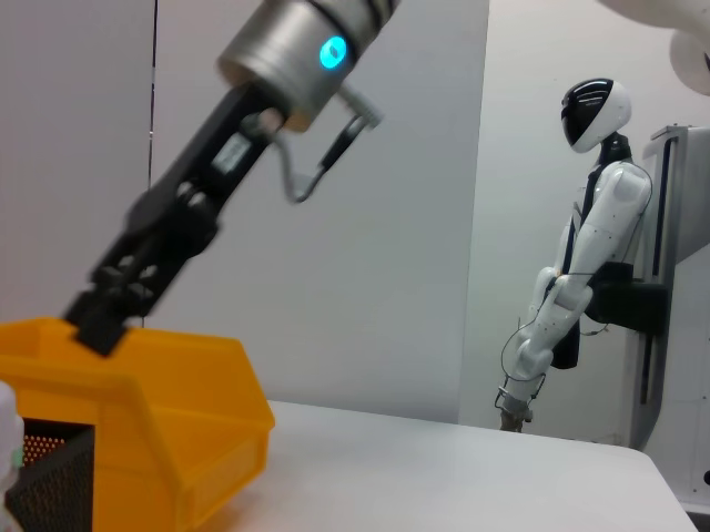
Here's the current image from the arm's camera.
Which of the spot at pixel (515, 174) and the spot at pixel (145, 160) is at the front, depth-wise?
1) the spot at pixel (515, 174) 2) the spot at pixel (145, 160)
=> 2
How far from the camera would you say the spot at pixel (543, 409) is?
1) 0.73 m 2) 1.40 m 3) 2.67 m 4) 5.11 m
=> 3
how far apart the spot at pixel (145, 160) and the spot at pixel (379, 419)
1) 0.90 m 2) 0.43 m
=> 2
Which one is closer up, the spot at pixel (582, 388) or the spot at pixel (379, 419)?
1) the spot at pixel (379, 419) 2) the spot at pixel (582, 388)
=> 1
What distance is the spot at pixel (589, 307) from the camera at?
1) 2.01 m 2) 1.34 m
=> 1
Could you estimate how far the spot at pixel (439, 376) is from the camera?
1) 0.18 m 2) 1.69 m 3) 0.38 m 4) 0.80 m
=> 4
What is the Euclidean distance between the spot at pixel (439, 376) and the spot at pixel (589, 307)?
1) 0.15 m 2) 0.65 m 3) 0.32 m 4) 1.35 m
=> 4
